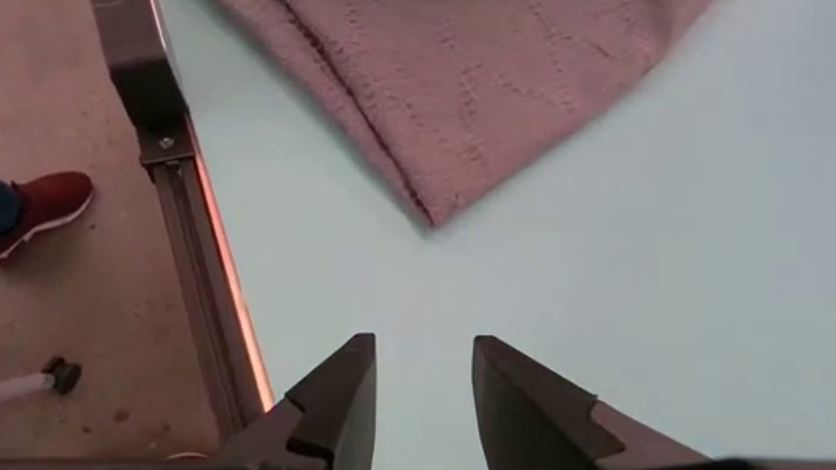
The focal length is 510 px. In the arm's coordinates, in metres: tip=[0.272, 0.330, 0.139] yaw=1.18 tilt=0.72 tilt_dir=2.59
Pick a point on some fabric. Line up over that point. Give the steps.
Fabric: at (456, 72)
Where the gripper would land: (350, 408)
Gap right in the image ≈ 0.058 m
Gap up in the image ≈ 0.194 m
Image right, in the arm's axes = (cos(yaw), sin(yaw)) = (cos(1.18), sin(1.18)) = (0.381, 0.925)
Image up, in the arm's axes = (-sin(yaw), cos(yaw)) = (-0.925, 0.381)
Move = gap right × image right + gap up × image up = 0.058 × (0.381, 0.925) + 0.194 × (-0.925, 0.381) = (-0.157, 0.128) m
New position = tip + move = (0.272, 0.330) + (-0.157, 0.128) = (0.115, 0.458) m
Distance to move = √((-0.157)² + 0.128²) = 0.203 m
Lined up before the move (within 0.02 m)? 0.203 ≥ 0.02, so no
